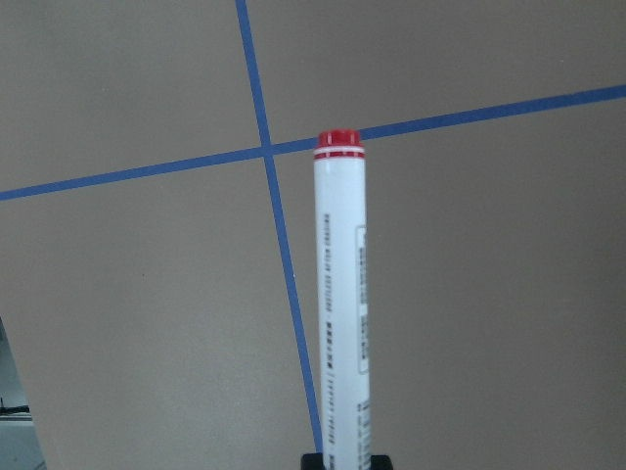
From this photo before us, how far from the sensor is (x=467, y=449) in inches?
18.26

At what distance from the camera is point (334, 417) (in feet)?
0.408

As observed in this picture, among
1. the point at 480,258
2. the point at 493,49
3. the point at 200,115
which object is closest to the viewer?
the point at 493,49

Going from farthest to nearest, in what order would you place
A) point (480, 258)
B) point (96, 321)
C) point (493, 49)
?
point (96, 321), point (480, 258), point (493, 49)

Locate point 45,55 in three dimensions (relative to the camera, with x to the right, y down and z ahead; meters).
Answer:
(-0.283, -0.192, 0.478)

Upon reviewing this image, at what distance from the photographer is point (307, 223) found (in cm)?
45.1

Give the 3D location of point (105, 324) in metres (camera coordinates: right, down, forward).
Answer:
(-0.247, 0.104, 0.538)

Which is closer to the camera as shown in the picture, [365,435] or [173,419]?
[365,435]

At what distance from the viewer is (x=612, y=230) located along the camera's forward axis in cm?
38.6

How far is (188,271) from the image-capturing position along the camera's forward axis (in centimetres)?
49.5

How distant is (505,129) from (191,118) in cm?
29.5

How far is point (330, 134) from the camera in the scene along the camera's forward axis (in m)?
0.120

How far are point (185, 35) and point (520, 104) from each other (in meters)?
0.314

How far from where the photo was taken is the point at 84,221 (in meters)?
0.512

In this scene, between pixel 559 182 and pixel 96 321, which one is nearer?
pixel 559 182

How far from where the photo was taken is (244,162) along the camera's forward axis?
0.452 m

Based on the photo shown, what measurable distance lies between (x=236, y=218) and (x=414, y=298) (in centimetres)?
19.6

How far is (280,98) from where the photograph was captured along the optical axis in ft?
1.409

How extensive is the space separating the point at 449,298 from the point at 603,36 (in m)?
0.251

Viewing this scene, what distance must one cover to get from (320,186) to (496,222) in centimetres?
33.0

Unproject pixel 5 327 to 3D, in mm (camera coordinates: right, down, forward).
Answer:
(-393, 116, 577)

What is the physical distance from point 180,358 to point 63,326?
0.159 meters

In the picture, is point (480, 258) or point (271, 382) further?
point (271, 382)
